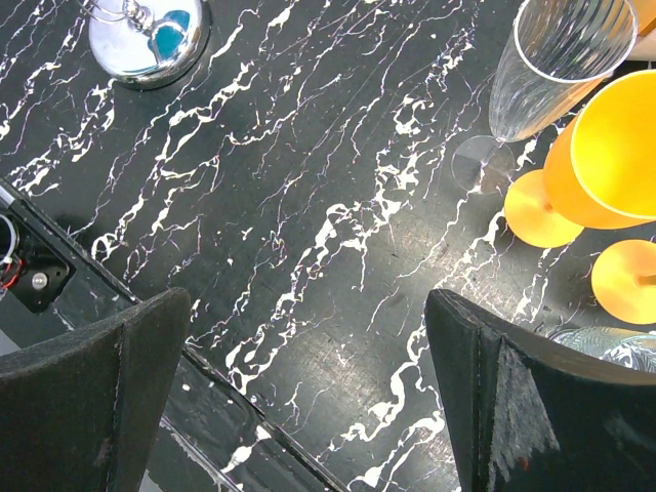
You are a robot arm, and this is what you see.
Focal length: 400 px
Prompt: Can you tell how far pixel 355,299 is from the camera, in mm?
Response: 396 mm

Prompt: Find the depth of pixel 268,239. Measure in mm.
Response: 419 mm

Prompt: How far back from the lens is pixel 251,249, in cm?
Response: 42.1 cm

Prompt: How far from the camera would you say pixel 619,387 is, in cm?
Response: 5.5 cm

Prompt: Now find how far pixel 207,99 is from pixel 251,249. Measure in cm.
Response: 17.9 cm

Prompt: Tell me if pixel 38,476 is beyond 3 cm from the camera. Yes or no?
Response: yes

